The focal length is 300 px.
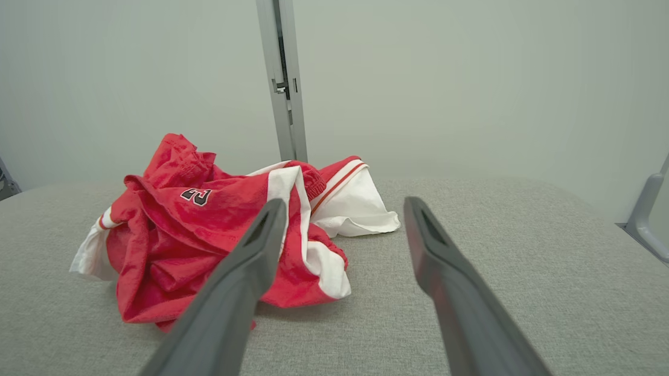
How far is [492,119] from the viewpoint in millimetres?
736

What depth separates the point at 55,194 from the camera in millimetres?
528

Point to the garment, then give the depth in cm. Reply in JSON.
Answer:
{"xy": [189, 232], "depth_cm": 25.5}

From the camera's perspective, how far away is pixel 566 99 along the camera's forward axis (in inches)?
27.51

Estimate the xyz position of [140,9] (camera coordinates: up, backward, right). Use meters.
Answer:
(0.426, -0.683, -0.464)

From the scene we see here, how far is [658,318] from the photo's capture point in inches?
10.16

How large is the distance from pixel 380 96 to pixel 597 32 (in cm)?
49.4

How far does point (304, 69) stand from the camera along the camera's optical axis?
0.72m

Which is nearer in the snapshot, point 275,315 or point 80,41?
point 275,315

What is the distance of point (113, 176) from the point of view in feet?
2.97

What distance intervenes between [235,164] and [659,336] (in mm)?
857

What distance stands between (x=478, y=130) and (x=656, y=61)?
1.367 ft

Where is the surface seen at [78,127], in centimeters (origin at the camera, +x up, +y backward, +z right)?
(17.8, -84.2, -74.9)

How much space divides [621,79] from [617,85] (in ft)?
0.04

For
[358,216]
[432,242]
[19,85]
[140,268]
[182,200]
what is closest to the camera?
[432,242]

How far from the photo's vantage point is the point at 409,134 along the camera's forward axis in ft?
2.53

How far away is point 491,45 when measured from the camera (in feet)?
2.16

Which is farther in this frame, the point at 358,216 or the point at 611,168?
the point at 611,168
